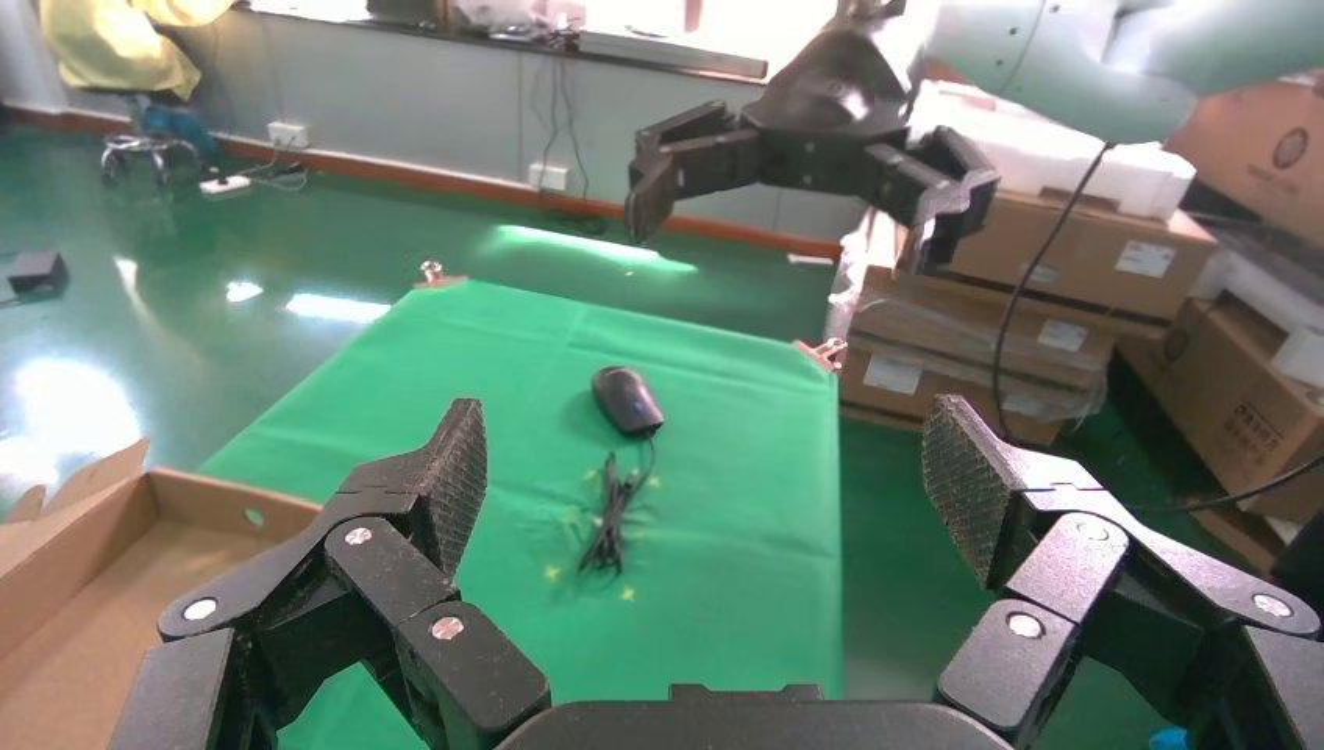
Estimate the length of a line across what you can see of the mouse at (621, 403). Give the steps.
True size ≈ 5.4 cm
Edge pixels: (605, 412), (649, 390)
Apparent size = √((649 − 605)² + (412 − 390)²) = 49 px
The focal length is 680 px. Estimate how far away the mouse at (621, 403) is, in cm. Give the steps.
Distance from the camera = focal length × true size / apparent size = 680 × 5.4 / 49 = 74.9 cm
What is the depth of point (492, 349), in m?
0.836
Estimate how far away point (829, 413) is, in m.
0.786
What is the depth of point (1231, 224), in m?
2.072
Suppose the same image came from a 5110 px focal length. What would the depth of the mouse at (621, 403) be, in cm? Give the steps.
Distance from the camera = focal length × true size / apparent size = 5110 × 5.4 / 49 = 563.1 cm
